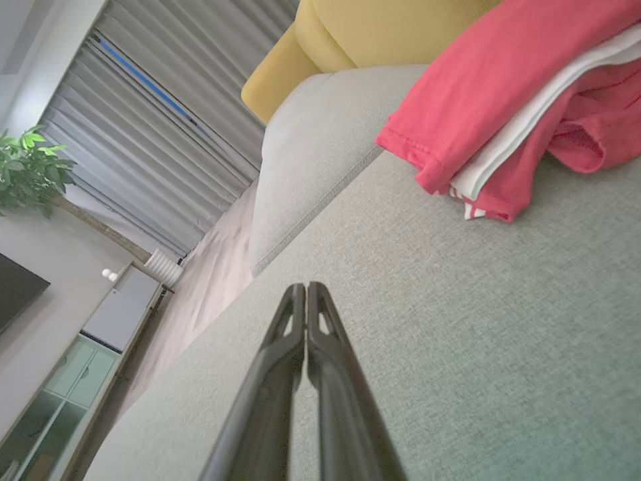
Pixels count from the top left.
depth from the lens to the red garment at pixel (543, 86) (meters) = 0.2
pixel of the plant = (25, 166)
